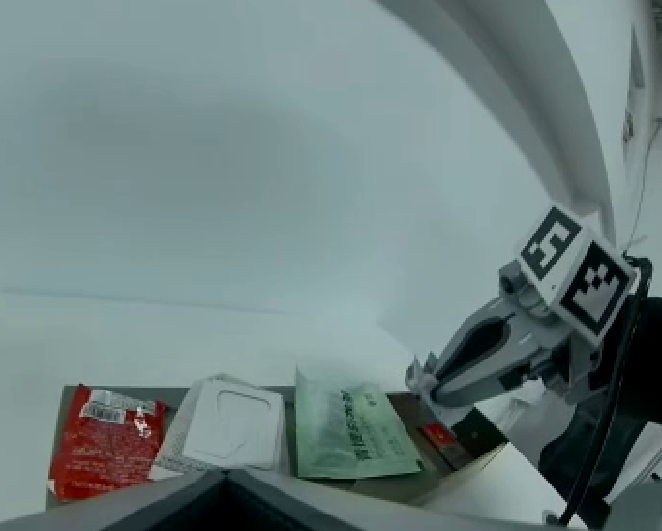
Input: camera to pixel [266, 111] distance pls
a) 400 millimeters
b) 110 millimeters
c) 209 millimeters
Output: a
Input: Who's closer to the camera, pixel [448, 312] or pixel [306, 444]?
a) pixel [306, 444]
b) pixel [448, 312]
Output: a
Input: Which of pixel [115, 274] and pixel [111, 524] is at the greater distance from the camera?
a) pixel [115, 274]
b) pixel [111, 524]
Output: a
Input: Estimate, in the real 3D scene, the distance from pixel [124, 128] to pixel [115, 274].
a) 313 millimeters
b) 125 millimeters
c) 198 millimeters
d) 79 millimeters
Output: c
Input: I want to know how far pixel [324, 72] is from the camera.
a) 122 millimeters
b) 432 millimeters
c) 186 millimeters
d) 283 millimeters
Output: b
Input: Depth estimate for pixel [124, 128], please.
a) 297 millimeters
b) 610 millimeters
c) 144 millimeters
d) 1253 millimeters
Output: a
